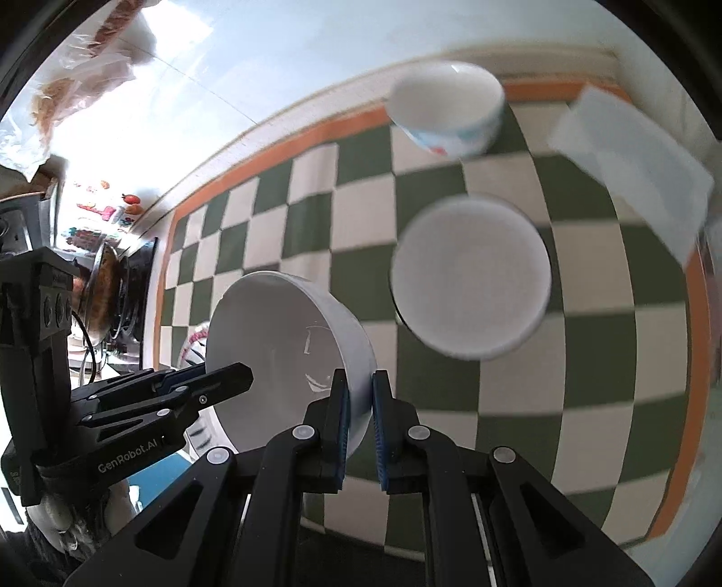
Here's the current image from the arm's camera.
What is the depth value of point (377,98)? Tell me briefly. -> From the lens, point (377,98) is about 29.7cm away.
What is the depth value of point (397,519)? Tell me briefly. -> From the lens, point (397,519) is about 21.4cm away.
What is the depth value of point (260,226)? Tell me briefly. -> From the lens, point (260,226) is about 36.1cm away.
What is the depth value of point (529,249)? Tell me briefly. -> From the lens, point (529,249) is about 15.6cm away.
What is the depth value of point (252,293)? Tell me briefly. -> From the lens, point (252,293) is about 14.9cm away.
